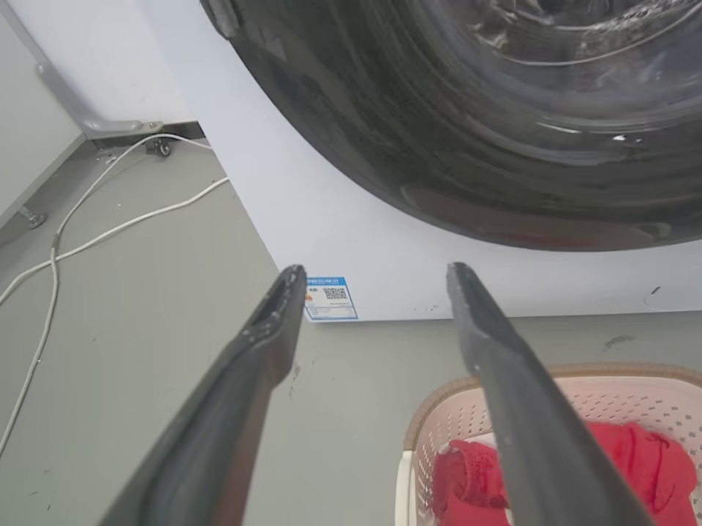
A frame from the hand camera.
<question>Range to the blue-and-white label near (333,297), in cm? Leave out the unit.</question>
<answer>47.7</answer>
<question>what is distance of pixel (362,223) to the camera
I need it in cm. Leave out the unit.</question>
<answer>35.4</answer>
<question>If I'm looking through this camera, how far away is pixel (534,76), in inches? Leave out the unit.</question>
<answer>9.7</answer>
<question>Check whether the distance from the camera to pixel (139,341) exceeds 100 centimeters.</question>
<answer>No</answer>
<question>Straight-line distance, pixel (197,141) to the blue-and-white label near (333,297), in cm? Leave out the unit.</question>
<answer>75.3</answer>
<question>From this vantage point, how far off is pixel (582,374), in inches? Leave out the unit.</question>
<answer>12.3</answer>
